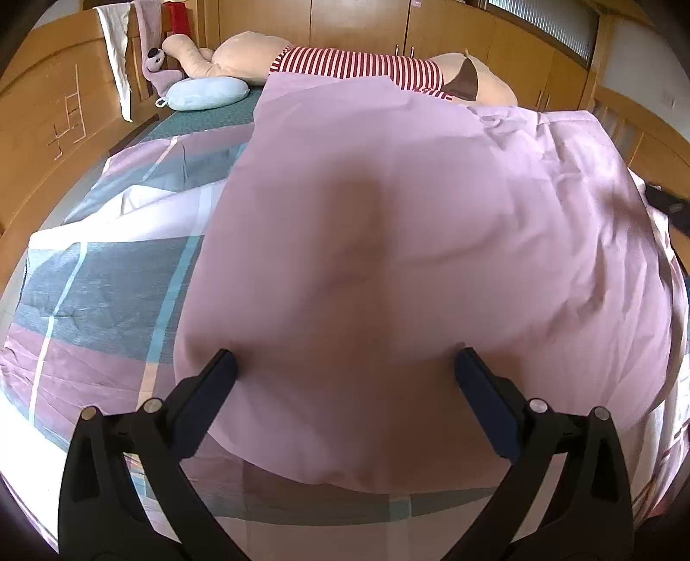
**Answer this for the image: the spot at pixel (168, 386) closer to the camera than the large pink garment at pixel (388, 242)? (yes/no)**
No.

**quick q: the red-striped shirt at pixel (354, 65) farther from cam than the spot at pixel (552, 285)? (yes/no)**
Yes.

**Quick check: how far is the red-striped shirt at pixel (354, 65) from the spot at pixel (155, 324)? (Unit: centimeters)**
82.8 cm.

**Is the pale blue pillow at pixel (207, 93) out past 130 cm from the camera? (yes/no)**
No.

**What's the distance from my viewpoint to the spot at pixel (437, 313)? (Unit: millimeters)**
116 mm.

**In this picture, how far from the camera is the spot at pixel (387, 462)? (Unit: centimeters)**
10.1 cm.

